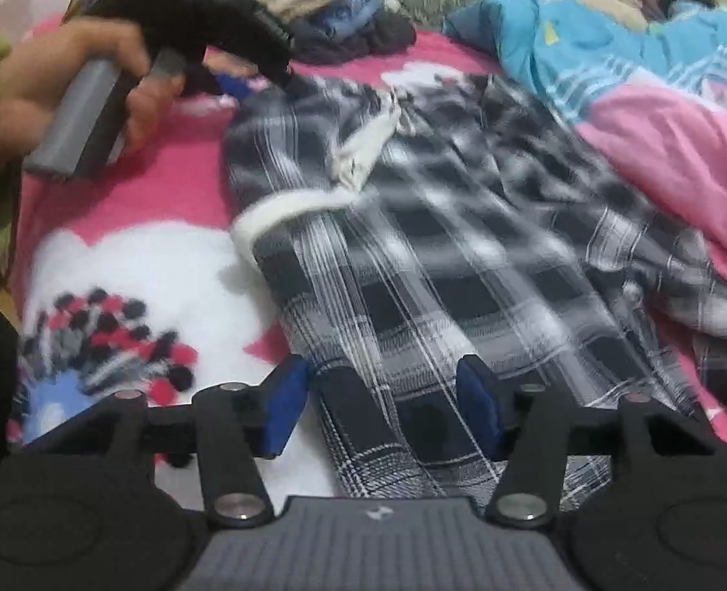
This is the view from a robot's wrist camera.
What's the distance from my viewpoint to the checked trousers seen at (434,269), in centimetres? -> Roughly 24.6 centimetres
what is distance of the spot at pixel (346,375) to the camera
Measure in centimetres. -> Roughly 16.6 centimetres
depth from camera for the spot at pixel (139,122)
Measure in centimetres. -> Roughly 23.7 centimetres
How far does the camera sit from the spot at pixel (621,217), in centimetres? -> Roughly 31.5 centimetres
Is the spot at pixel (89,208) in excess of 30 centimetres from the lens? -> No
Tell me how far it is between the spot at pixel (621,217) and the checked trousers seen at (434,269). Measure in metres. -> Roughly 0.174 metres
